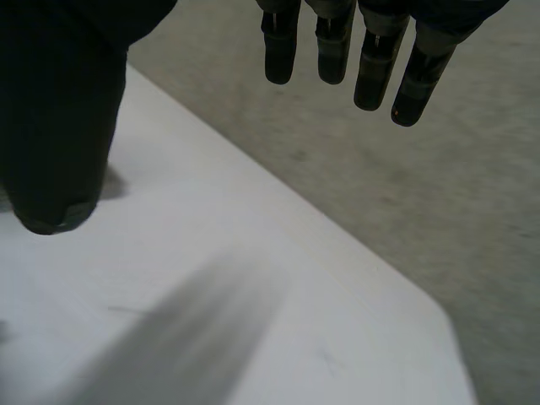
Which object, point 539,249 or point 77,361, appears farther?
point 539,249

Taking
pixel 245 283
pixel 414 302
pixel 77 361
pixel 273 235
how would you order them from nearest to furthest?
pixel 77 361
pixel 245 283
pixel 273 235
pixel 414 302

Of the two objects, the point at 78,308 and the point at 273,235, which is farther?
the point at 273,235

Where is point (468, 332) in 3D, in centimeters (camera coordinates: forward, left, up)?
(69.5, -42.6, -27.9)

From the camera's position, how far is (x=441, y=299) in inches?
27.49

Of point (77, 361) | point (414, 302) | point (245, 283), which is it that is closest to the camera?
point (77, 361)

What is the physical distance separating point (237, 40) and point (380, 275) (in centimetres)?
56.3

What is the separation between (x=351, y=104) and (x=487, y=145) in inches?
10.15

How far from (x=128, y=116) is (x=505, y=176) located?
682 mm

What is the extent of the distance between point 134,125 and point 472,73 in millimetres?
592

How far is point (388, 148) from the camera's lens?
25.91 inches

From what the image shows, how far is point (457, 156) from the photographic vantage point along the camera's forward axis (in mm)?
621

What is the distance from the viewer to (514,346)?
67.3cm

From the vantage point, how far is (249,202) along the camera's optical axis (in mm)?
566

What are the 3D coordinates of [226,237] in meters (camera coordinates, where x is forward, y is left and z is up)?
(0.443, 0.054, -0.050)

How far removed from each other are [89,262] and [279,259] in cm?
25.4

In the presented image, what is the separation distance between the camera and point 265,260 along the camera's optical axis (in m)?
0.453

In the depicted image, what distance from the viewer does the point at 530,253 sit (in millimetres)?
621

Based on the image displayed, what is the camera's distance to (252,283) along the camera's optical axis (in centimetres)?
39.7

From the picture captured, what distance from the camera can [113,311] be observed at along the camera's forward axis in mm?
270

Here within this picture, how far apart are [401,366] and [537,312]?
0.408m

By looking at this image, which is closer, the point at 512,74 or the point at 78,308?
the point at 78,308

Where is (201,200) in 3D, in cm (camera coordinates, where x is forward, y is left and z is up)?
(48.3, 9.5, -0.1)
